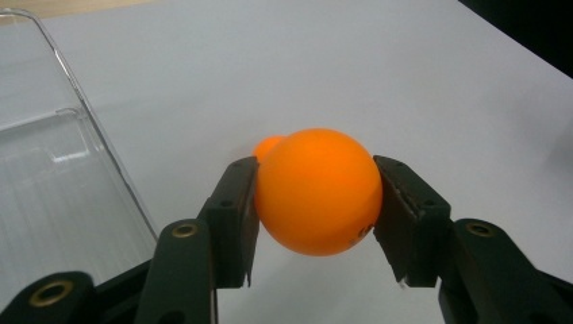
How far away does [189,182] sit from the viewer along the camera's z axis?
0.685 ft

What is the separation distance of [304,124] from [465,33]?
336 millimetres

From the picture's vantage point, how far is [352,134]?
0.270m

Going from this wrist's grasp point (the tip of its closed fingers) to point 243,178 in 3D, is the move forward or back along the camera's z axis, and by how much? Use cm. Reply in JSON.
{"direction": "back", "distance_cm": 3.0}

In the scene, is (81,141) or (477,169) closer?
(81,141)

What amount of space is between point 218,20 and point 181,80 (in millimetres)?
98

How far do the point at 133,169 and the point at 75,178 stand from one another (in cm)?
3.5

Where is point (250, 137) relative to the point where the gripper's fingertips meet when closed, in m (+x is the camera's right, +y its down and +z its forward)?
(-0.039, -0.028, 0.129)

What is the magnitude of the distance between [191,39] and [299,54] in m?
0.111

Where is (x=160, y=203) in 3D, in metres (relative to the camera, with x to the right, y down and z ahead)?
(-0.085, 0.028, 0.196)

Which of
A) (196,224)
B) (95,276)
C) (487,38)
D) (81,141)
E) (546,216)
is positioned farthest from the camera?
(487,38)

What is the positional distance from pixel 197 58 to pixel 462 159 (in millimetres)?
274

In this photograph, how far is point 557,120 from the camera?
0.362 meters

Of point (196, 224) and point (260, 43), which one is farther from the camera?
point (260, 43)

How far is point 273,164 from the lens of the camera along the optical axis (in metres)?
0.076

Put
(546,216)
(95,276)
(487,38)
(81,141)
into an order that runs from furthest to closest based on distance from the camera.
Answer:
(487,38), (546,216), (81,141), (95,276)

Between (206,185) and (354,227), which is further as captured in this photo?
(206,185)

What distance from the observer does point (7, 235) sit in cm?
16.7

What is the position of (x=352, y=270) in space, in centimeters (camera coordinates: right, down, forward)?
(4.5, 7.5, 20.2)

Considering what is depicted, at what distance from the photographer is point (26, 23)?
250 millimetres

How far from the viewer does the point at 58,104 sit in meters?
0.217

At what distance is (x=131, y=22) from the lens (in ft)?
0.919

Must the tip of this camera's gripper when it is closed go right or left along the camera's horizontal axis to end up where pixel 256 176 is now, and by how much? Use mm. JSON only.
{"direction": "left", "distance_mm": 19}

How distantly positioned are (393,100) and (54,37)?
12.61 inches

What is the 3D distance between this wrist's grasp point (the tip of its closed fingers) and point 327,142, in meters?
0.041

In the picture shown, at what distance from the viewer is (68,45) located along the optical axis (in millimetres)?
248

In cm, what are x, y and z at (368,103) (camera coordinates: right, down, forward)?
(8.3, -6.0, 29.8)
